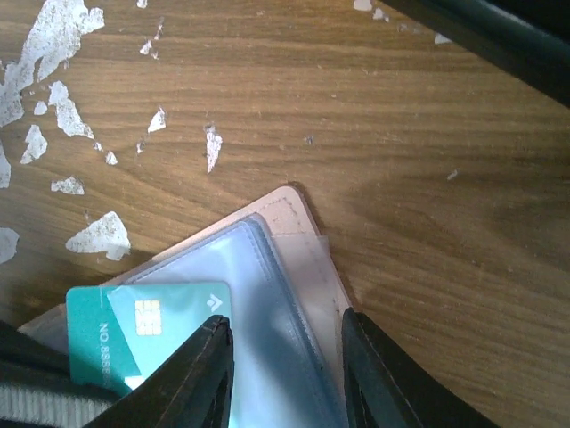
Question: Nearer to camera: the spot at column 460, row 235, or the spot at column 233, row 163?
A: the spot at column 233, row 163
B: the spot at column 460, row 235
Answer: B: the spot at column 460, row 235

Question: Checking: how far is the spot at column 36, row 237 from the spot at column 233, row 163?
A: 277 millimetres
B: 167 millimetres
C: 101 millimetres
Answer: C: 101 millimetres

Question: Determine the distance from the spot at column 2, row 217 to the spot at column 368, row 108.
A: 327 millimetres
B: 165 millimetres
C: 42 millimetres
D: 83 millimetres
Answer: B: 165 millimetres

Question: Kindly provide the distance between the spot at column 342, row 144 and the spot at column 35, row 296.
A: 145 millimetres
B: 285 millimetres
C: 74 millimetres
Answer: A: 145 millimetres

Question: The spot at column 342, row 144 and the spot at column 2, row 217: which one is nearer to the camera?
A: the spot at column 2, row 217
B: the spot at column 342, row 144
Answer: B: the spot at column 342, row 144

